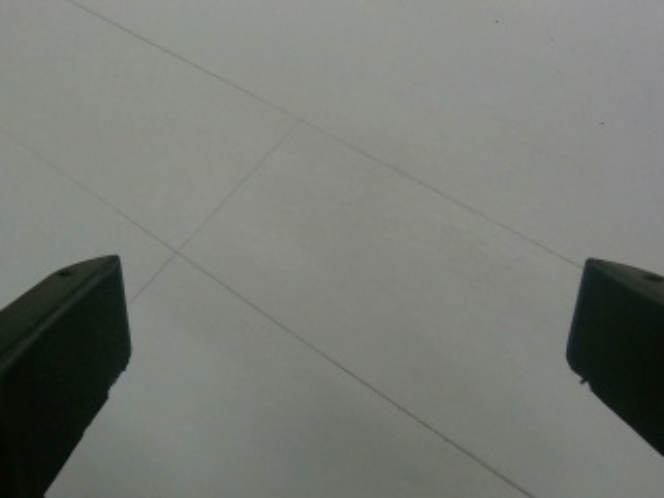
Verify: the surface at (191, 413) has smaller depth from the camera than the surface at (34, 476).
no
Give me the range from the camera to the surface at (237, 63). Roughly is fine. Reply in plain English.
Roughly 25 centimetres.
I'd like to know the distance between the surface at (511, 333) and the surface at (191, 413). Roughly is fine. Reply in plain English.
Straight line: 13 centimetres.
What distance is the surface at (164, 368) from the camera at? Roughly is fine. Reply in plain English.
Around 17 centimetres.
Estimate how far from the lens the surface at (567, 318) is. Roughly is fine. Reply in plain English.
I'd say 19 centimetres.
